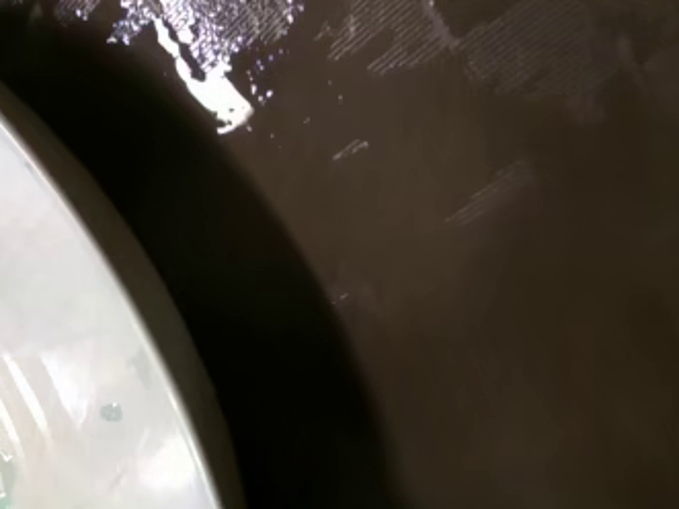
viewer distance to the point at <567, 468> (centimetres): 8
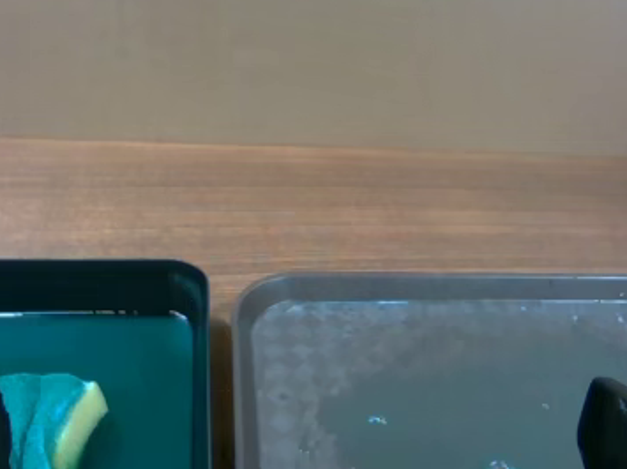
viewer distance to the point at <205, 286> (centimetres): 34
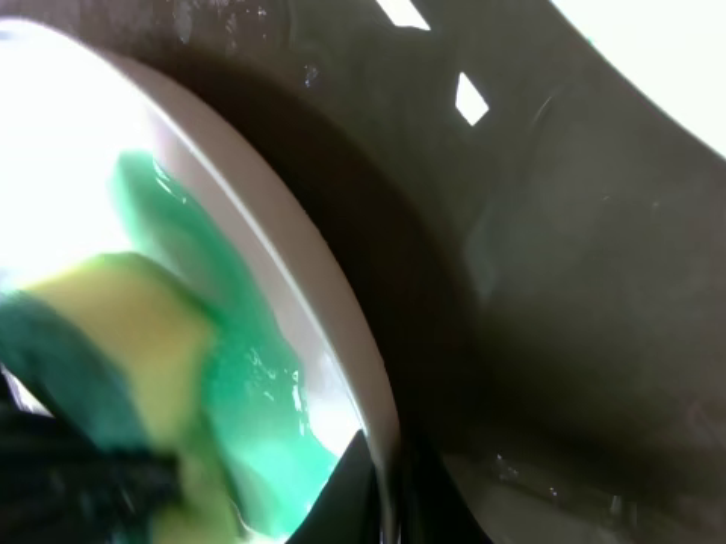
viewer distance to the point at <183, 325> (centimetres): 13
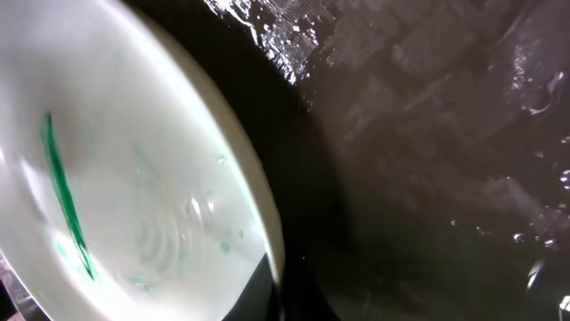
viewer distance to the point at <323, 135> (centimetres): 8
